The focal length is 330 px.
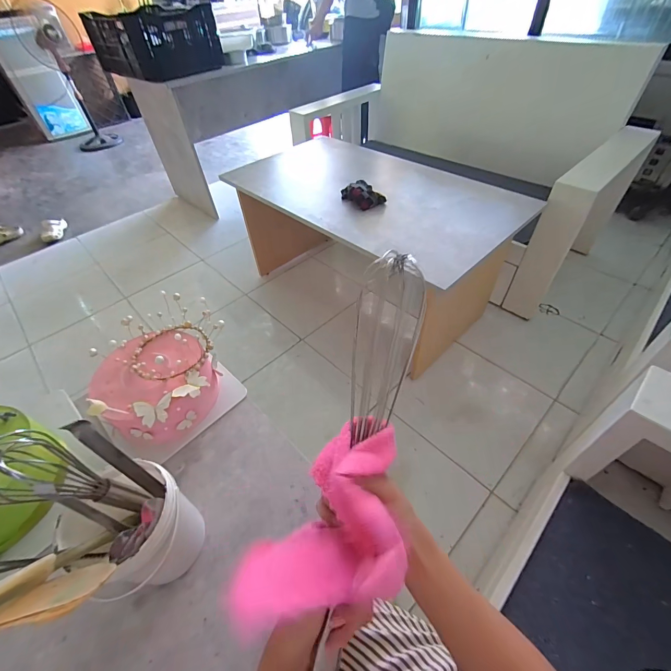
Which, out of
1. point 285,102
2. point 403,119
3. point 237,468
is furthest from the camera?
point 285,102

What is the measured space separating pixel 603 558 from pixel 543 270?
0.909m

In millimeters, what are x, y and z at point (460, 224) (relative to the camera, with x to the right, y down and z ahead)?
(355, -315, 946)

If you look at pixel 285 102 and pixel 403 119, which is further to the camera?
pixel 285 102

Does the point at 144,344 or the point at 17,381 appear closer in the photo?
the point at 144,344

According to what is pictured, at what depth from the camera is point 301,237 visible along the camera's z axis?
4.870 ft

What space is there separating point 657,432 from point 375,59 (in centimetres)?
219.0

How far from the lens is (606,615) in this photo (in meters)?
0.525

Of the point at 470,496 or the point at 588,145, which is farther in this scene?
the point at 588,145

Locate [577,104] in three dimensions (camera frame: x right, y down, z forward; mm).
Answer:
(879, -839, 1210)

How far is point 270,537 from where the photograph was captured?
0.443 meters

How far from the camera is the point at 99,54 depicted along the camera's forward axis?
1746 mm

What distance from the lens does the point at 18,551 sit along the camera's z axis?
457 mm

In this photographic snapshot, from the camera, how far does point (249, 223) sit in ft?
4.533

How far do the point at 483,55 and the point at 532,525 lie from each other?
1.711 meters

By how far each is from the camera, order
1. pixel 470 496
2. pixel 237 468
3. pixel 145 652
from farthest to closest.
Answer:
pixel 470 496 → pixel 237 468 → pixel 145 652

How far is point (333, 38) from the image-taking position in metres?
2.014

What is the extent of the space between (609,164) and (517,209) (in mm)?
446

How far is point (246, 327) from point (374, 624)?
1119 millimetres

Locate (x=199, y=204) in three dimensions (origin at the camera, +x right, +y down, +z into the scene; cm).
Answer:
(-85.1, -81.5, 207.6)

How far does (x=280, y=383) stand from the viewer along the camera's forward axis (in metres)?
1.246

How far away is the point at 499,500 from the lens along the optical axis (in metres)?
0.900

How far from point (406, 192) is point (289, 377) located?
2.503 feet
